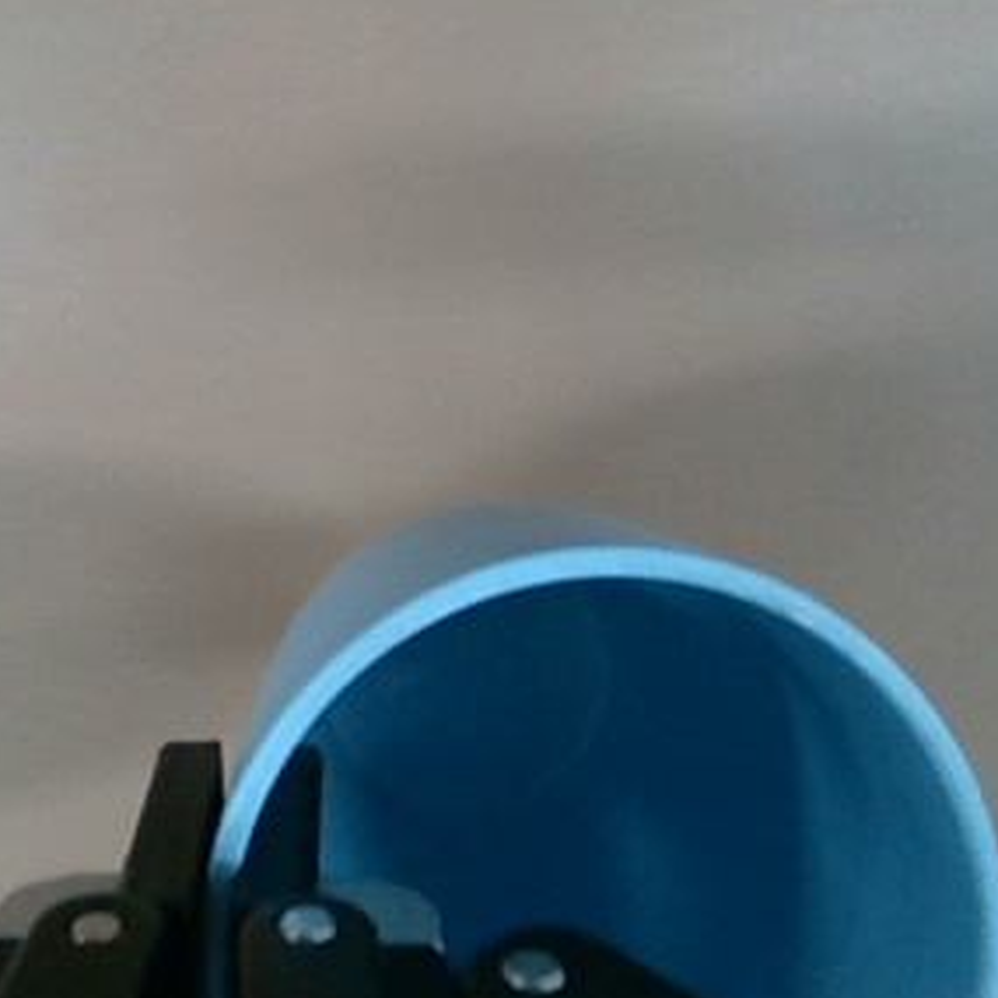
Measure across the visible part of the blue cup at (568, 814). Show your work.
Physical span ≈ 7.7 cm
Edge pixels: (229, 798), (991, 836)
Span in pixels = √((991 − 229)² + (836 − 798)²) = 763 px
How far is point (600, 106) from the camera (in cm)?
28.5
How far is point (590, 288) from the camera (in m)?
0.29
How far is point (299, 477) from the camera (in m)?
0.29
